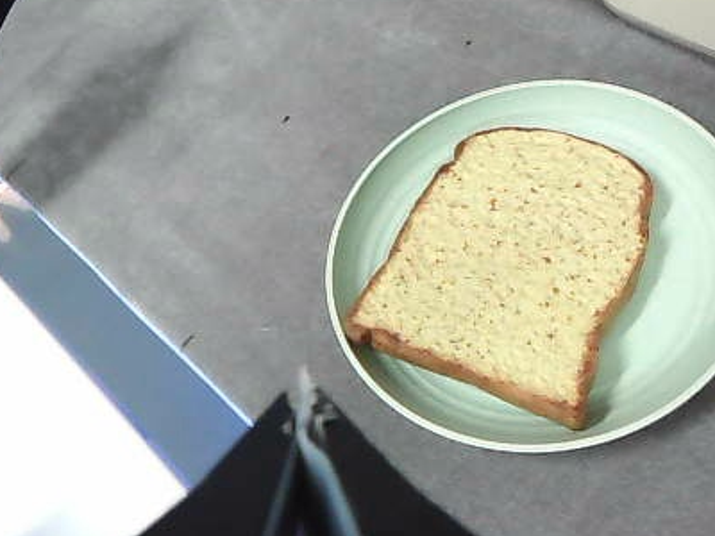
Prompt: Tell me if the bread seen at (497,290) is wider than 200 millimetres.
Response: no

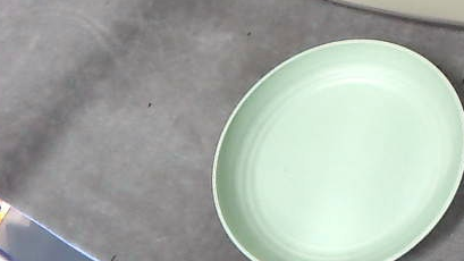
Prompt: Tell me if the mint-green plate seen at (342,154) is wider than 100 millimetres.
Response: yes

